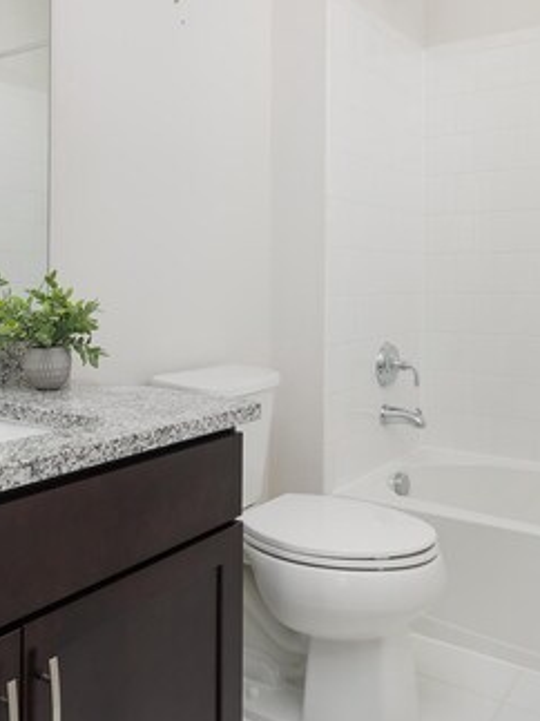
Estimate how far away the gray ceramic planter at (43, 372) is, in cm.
136.4
